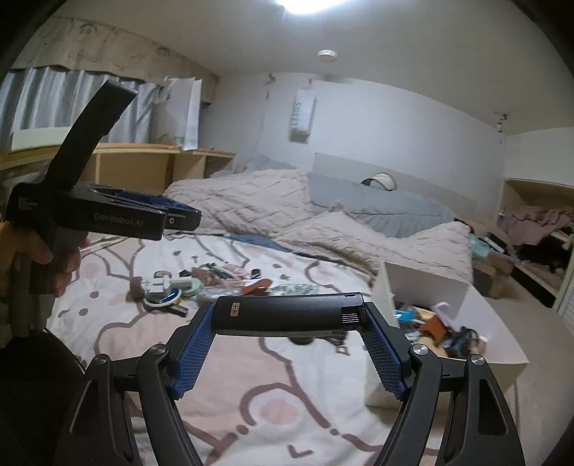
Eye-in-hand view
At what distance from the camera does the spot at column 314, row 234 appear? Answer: 29.5 inches.
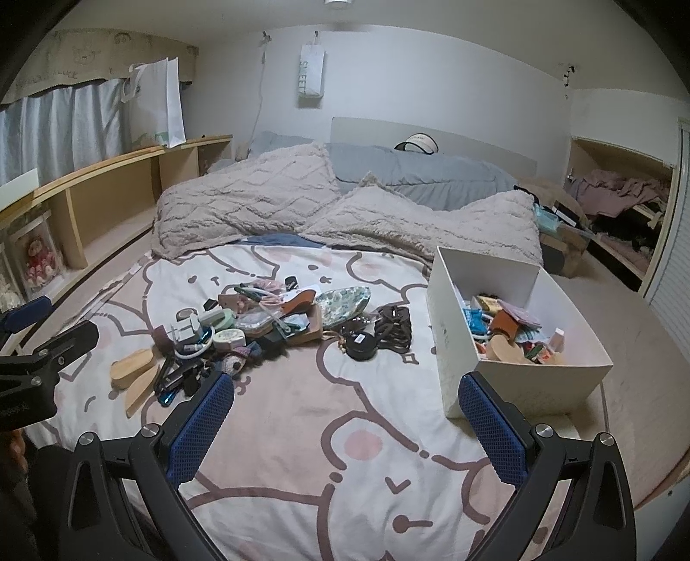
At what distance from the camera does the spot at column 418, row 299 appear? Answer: 21.5 inches.
